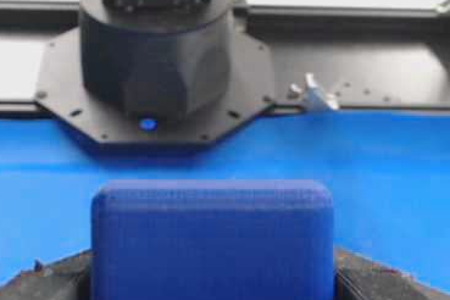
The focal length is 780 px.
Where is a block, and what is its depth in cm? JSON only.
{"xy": [212, 293], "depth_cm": 12.9}
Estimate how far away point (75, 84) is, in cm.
64.4
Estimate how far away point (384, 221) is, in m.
0.582
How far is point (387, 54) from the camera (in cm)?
74.5
